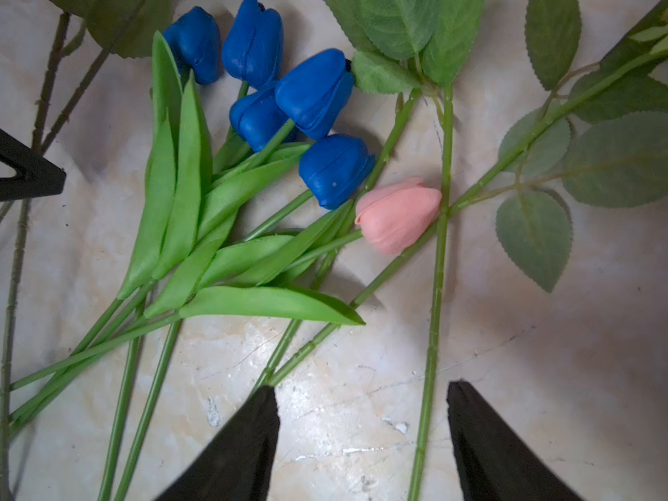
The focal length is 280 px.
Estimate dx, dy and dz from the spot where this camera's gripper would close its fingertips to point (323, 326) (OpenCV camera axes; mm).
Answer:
(-15, -6, 77)

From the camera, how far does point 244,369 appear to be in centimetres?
18.5

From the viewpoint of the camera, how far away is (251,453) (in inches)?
3.11

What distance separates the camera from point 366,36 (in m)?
0.141

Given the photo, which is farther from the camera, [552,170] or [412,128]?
[412,128]

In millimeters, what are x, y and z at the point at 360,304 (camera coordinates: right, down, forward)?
(16, 29, 158)

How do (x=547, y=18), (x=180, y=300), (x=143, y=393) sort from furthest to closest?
(x=143, y=393), (x=180, y=300), (x=547, y=18)

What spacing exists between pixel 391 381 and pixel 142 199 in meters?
0.211

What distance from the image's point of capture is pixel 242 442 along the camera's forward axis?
7.3 centimetres

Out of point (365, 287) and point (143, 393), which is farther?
point (143, 393)

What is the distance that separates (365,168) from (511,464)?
13.3 centimetres

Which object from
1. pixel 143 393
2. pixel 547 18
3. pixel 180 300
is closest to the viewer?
pixel 547 18

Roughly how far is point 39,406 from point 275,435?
22.2 cm

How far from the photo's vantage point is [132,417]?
0.203 metres

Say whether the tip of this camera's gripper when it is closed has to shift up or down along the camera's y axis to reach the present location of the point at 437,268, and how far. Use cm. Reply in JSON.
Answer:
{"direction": "up", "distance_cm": 4.0}

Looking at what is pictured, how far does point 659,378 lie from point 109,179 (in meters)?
0.365

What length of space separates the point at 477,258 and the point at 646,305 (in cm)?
8.5

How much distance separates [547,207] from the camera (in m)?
0.140

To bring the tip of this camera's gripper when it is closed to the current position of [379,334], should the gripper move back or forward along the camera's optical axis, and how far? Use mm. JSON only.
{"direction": "forward", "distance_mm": 70}

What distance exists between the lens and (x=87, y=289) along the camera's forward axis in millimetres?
224

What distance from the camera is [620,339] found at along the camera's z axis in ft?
0.432

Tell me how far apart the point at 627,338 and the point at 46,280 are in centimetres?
38.2

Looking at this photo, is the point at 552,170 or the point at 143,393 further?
the point at 143,393

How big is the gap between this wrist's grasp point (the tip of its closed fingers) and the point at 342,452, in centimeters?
9.3

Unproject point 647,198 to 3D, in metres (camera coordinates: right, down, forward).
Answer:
(0.149, -0.023, 0.118)

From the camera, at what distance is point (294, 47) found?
19.7cm

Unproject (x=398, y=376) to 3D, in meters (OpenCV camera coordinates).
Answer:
(0.038, 0.068, 0.160)
